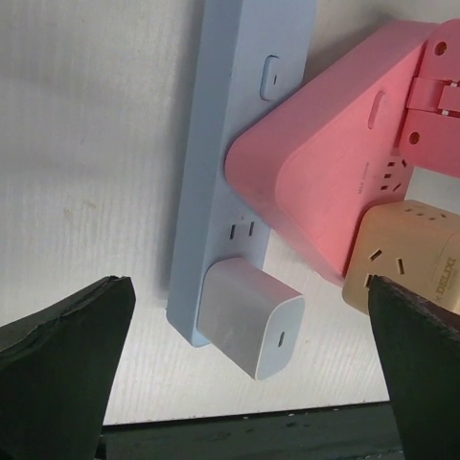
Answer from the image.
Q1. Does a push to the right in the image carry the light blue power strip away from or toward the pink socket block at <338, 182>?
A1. Toward

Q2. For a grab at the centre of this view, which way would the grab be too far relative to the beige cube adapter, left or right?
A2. Left

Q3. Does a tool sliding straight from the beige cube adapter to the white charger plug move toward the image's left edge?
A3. Yes

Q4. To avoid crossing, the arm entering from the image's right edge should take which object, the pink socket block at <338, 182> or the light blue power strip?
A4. The pink socket block

